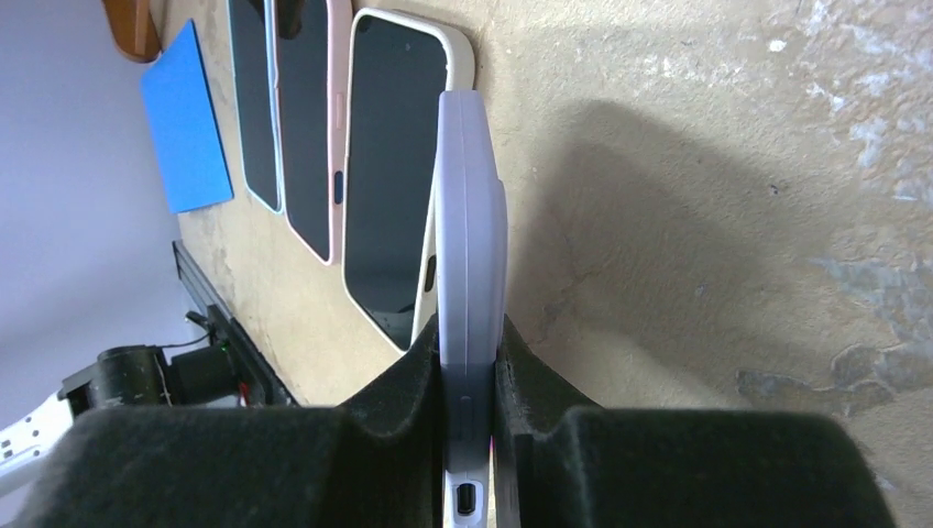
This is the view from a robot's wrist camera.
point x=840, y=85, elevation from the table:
0.0 cm
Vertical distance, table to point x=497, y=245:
6.9 cm
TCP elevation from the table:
3.7 cm
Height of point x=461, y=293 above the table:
7.5 cm
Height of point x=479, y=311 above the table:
7.2 cm
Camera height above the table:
12.7 cm
